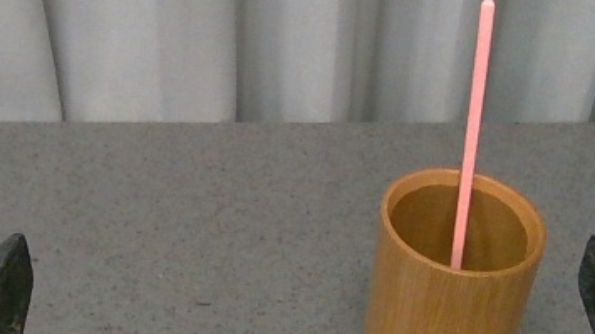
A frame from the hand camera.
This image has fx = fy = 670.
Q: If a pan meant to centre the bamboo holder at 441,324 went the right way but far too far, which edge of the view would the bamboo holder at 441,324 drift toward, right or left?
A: Left
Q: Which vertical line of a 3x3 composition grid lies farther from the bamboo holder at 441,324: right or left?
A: Left
